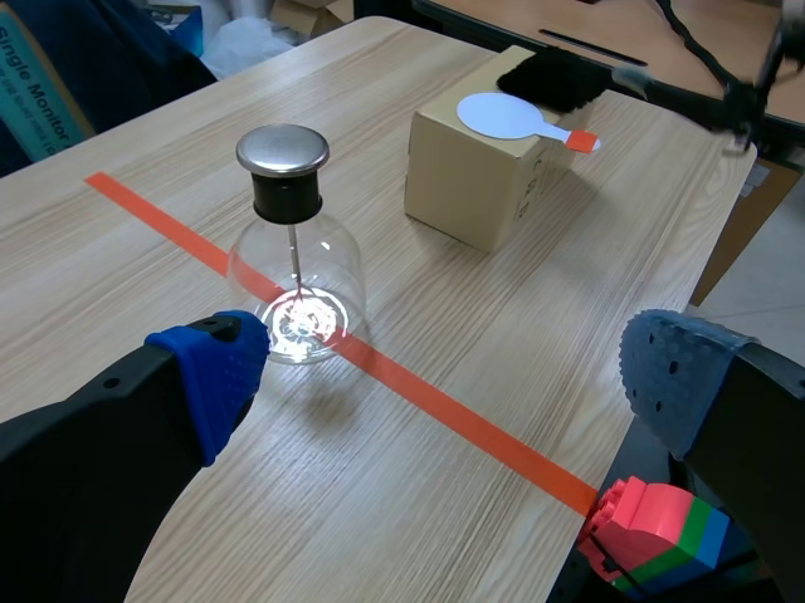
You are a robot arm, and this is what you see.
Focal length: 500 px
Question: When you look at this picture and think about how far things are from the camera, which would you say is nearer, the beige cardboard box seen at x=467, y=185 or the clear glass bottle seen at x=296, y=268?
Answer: The clear glass bottle

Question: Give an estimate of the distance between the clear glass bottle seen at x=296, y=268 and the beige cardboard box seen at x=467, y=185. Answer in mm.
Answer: 175mm

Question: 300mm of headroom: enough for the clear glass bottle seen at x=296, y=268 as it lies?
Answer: Yep

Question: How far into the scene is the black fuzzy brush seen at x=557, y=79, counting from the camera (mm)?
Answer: 423mm

